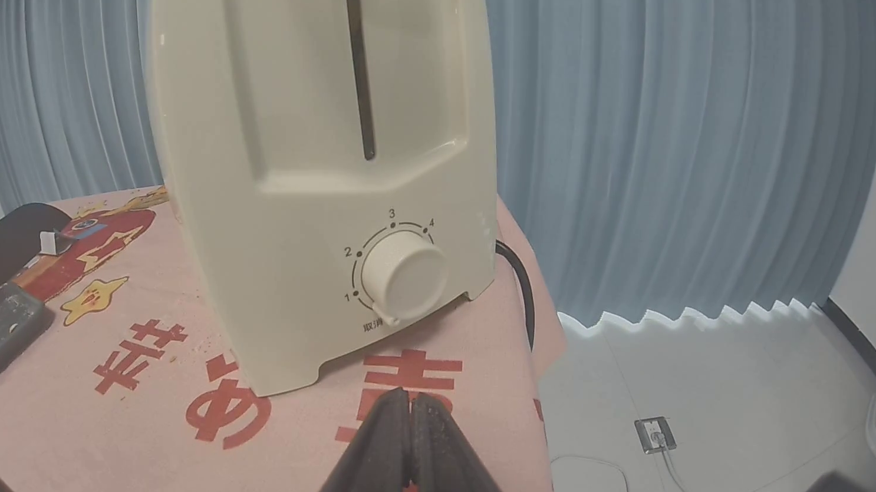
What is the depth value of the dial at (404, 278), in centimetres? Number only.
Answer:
10.0
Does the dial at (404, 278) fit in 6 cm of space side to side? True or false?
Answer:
true
